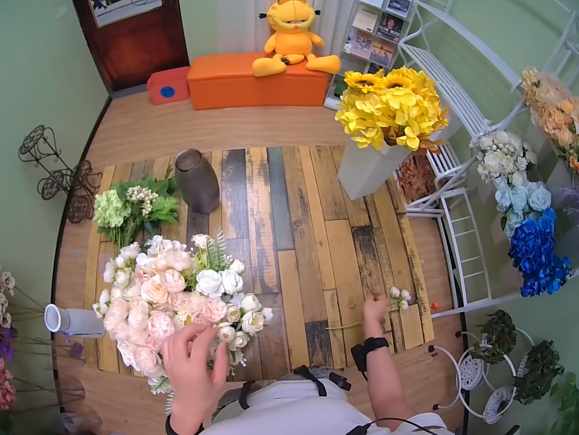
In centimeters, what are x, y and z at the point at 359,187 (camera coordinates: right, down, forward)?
(22.7, -9.5, 77.2)

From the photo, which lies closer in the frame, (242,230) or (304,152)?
(242,230)

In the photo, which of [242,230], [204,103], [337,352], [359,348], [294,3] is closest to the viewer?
[359,348]

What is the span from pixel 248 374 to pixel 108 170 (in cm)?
93.5

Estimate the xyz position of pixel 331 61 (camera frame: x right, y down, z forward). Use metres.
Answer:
(0.328, -1.174, 1.579)

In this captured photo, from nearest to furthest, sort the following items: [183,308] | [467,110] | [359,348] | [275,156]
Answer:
[183,308] < [359,348] < [275,156] < [467,110]

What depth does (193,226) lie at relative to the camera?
2.500ft

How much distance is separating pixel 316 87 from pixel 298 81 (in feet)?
0.501

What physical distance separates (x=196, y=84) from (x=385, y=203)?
1.624 m

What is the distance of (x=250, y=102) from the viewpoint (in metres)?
1.798

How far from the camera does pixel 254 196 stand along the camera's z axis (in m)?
0.824

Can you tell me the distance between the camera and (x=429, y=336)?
26.11 inches

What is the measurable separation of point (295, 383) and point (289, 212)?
529 millimetres

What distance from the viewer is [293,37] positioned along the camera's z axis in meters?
1.517

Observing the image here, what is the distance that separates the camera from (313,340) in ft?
2.137

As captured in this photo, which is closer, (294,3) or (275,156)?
(275,156)

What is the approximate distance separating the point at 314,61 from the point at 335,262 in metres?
1.554

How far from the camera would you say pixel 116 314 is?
0.879 ft

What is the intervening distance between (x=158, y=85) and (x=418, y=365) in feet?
9.621

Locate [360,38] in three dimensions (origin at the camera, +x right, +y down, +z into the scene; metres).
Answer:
(0.566, -1.393, 1.506)

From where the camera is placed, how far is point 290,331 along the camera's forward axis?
2.161 ft

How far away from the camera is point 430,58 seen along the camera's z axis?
1212mm

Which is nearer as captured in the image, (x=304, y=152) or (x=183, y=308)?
(x=183, y=308)
